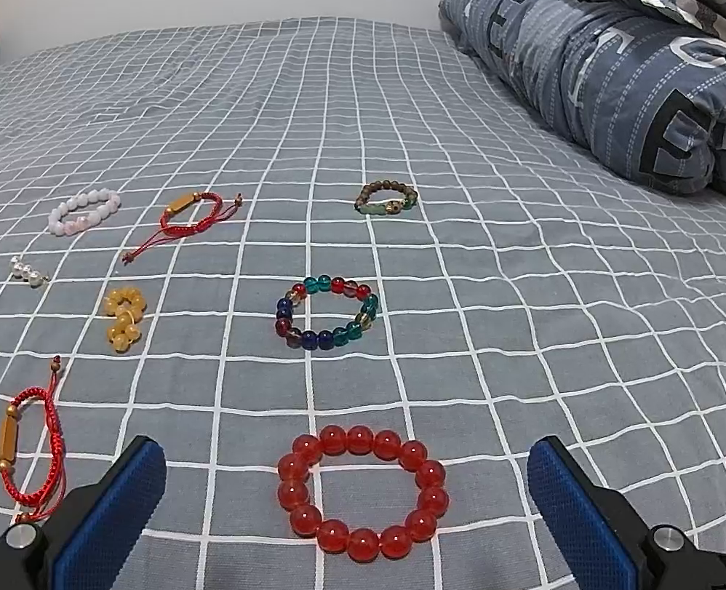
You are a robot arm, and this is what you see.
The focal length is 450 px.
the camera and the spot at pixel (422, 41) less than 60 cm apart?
no

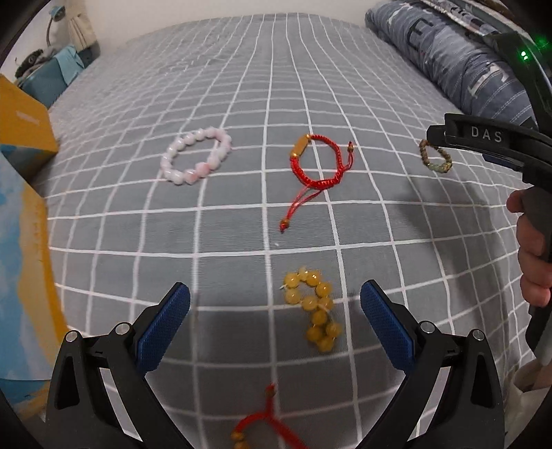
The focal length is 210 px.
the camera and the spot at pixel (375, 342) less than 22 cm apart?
yes

